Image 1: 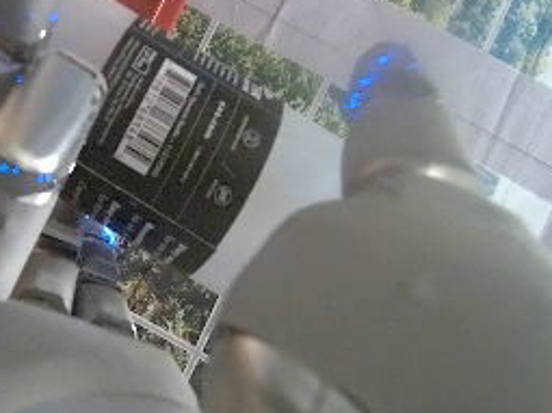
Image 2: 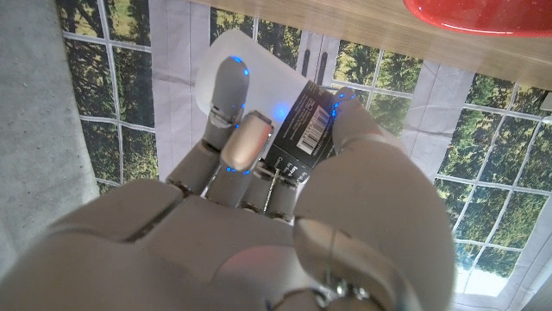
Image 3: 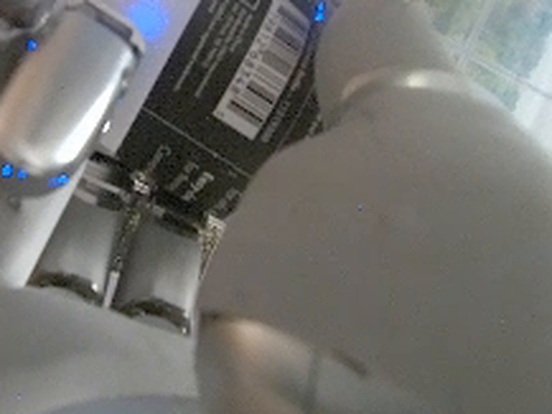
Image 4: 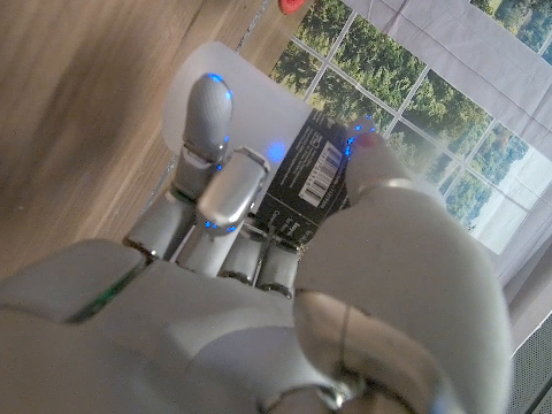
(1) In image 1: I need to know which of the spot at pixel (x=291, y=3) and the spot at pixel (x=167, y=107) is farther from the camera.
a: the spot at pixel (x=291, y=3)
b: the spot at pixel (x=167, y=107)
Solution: a: the spot at pixel (x=291, y=3)
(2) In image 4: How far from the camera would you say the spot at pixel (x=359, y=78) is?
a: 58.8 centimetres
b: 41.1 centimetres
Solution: a: 58.8 centimetres
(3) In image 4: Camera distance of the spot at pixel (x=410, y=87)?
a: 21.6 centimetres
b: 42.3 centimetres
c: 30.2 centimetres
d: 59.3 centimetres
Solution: d: 59.3 centimetres
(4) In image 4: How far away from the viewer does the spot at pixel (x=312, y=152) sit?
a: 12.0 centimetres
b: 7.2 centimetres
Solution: a: 12.0 centimetres
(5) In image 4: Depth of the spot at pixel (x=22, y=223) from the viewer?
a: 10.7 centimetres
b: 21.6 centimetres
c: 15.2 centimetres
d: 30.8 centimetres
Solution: c: 15.2 centimetres
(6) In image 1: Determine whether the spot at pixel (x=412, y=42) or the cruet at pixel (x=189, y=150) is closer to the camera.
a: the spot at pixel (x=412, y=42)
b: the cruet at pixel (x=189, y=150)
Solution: b: the cruet at pixel (x=189, y=150)
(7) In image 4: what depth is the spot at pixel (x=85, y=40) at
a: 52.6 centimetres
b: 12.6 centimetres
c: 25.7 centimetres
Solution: b: 12.6 centimetres
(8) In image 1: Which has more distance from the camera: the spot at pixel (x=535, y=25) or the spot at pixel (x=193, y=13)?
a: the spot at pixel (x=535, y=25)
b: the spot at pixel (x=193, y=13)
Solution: a: the spot at pixel (x=535, y=25)
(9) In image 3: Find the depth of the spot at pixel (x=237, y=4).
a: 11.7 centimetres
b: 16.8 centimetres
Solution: a: 11.7 centimetres
